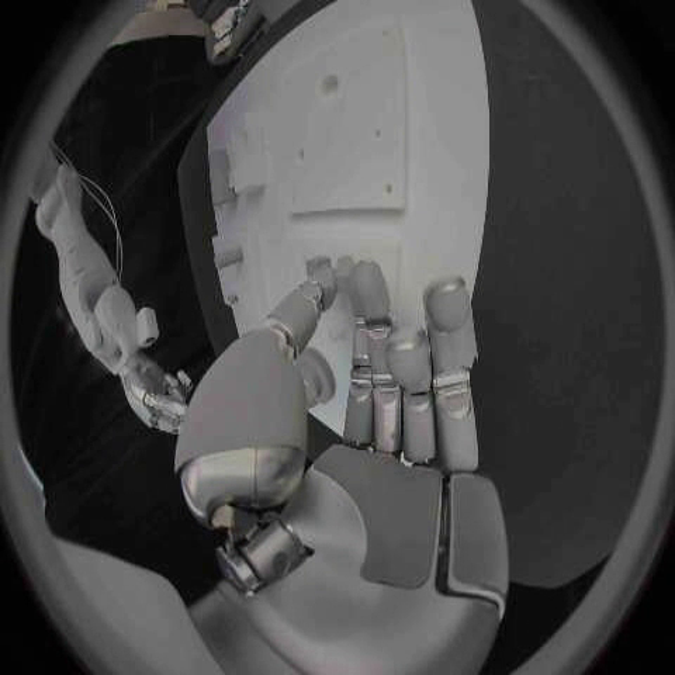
> how far is it the surface at (373,128) to the surface at (454,210)
(in cm) Answer in a sentence.
The vector from the surface at (373,128) to the surface at (454,210) has a length of 6.8 cm.
> Camera distance of the surface at (376,131) in cm? Answer in a sentence.
Measured from the camera, the surface at (376,131) is 9.6 cm away.
> Which is farther from the spot the photo was taken from, the surface at (211,218) or the surface at (454,210)? Answer in a sentence.
Of the surface at (211,218) and the surface at (454,210), the one sitting further away is the surface at (211,218).
> The surface at (373,128) and the surface at (345,238): which is further from the camera? Answer in a sentence.
Of the surface at (373,128) and the surface at (345,238), the one sitting further away is the surface at (345,238).
> I want to know how far the surface at (326,220) is from the camera. (in cm) Answer in a sentence.
In camera coordinates, the surface at (326,220) has a depth of 15.0 cm.
> how far is the surface at (211,218) from the surface at (464,276) in real life
(in cm) Answer in a sentence.
The surface at (464,276) and the surface at (211,218) are 40.4 cm apart.
